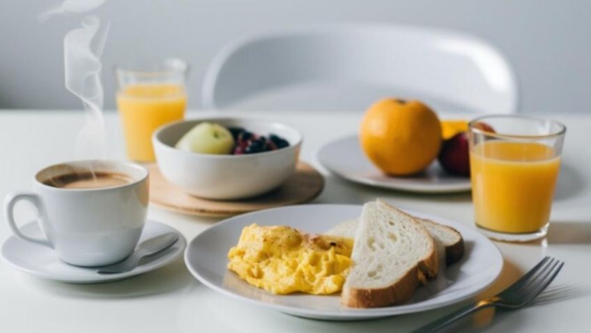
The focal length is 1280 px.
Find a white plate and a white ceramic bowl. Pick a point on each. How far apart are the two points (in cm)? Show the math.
White plate: at (329, 308), depth: about 98.9 cm
White ceramic bowl: at (226, 165), depth: about 123.6 cm
Difference across the image: about 14.4 cm
Depth difference = 123.6 - 98.9 = 24.7 cm
Distance = sqrt(difference across the image^2 + depth difference^2) = sqrt(14.4^2 + 24.7^2) = 28.6 cm
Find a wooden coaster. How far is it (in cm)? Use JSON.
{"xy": [208, 207], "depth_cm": 123.3}
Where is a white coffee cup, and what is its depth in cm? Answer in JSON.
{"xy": [86, 212], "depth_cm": 106.2}
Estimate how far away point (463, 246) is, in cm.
109.6
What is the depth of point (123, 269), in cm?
106.7
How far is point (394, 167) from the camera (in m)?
1.34
